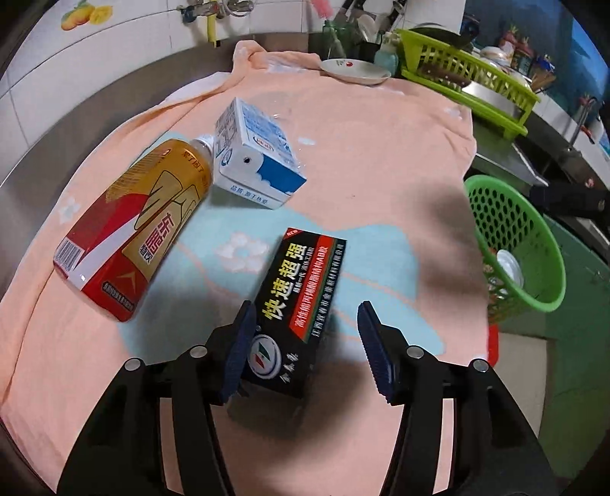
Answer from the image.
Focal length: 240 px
Taking the bottle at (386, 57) as the reference, is the milk carton at (255, 162) farther or closer from the camera's point of view?
(a) farther (b) closer

(b) closer

Hey, can you tell me if the black box at (293, 300) is wider than 6 centimetres?
(a) No (b) Yes

(a) No

In relation to the milk carton at (255, 162), is the bottle right or left in the image?
(a) left (b) right

(b) right

Judging by the image, which way, down or up, should the bottle go to reach the milk carton at (255, 162)?
(a) down (b) up

(a) down

To get to the black box at (293, 300), must the bottle move right or left in the picture?
(a) right (b) left

(b) left

To put the black box at (293, 300) at the bottle, which way in the frame must it move? Pick up or down.
(a) down (b) up

(b) up

Quick one: is the black box at (293, 300) farther from the lens than the bottle, or closer?
(a) closer (b) farther

(a) closer

